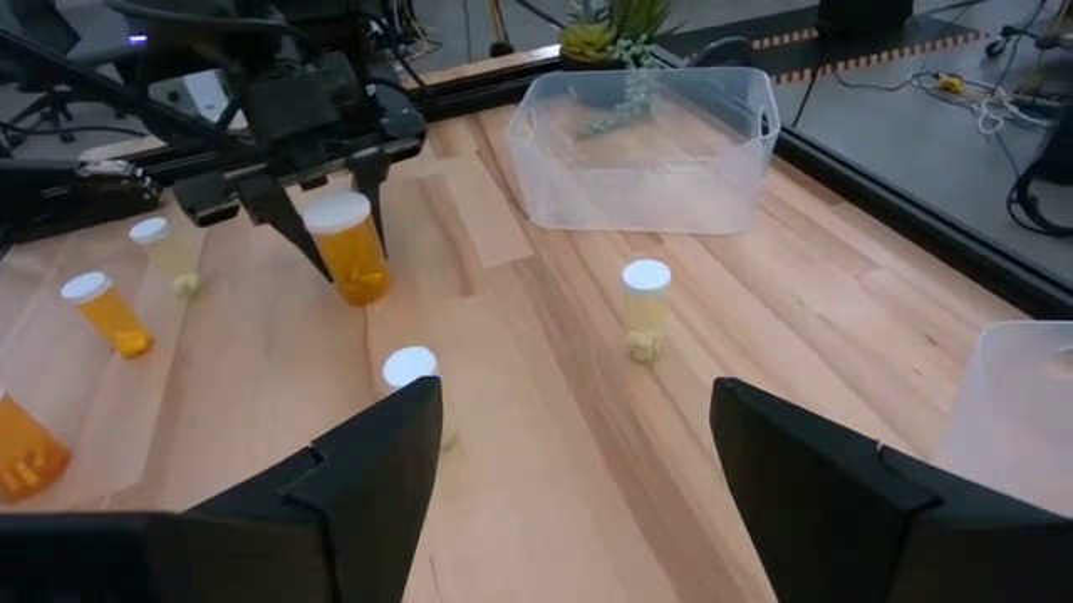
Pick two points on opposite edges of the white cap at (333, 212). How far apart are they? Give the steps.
True span ≈ 4.6 cm
Edge pixels: (304, 222), (367, 201)
Apparent span = √((367 − 304)² + (222 − 201)²) = 66 px
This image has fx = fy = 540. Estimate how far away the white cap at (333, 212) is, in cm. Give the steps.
Depth = focal length × true span ÷ apparent span = 540 × 4.6 ÷ 66 = 37.6 cm
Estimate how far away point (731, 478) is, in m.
0.097
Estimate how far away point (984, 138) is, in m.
2.040
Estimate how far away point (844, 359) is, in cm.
31.5
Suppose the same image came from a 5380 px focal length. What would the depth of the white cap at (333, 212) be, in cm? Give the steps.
Depth = focal length × true span ÷ apparent span = 5380 × 4.6 ÷ 66 = 375.0 cm
